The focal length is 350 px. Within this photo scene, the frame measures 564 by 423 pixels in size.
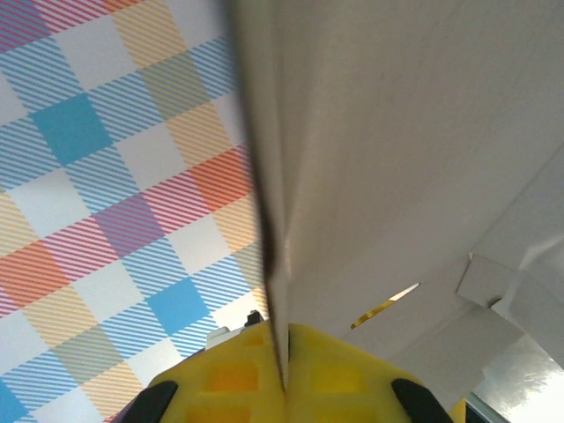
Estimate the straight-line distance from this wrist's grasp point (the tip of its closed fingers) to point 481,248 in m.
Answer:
0.139

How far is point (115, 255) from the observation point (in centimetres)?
59.0

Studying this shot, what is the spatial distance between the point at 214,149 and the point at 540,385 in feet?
1.714

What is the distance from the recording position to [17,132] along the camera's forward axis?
52.1 centimetres

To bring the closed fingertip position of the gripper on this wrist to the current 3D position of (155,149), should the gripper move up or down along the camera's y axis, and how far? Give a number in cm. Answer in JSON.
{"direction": "up", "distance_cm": 14.1}

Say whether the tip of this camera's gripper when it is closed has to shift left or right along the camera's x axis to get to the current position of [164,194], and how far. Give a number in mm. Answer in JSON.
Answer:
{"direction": "left", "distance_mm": 197}

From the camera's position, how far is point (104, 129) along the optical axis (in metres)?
0.552

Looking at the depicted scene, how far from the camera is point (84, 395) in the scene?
620 millimetres

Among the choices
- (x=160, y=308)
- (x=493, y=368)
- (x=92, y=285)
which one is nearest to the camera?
(x=493, y=368)

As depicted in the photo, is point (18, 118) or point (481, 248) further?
point (18, 118)

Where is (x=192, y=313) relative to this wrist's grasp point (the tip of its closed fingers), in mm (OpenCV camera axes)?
(-161, 153, 554)

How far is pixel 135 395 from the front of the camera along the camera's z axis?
64.6 centimetres

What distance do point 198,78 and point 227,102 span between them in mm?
60

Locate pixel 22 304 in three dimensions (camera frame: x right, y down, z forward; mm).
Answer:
(-421, 151, 565)

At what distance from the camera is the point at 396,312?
17.6 cm

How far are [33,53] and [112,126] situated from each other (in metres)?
0.144

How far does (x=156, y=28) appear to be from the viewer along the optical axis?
0.547 metres

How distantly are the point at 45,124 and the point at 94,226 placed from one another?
17.4 centimetres

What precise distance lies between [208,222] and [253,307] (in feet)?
0.632

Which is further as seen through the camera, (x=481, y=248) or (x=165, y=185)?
(x=165, y=185)

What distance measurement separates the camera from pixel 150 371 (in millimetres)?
645

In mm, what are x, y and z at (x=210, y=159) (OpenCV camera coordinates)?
(-118, -94, 606)

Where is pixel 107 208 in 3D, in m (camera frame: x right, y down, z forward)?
(-0.284, -0.007, 0.574)

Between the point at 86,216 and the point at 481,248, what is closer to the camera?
the point at 481,248

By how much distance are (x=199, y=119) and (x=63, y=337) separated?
0.443 meters

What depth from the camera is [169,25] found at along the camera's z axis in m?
0.552

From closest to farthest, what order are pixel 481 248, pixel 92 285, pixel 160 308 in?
pixel 481 248 → pixel 92 285 → pixel 160 308
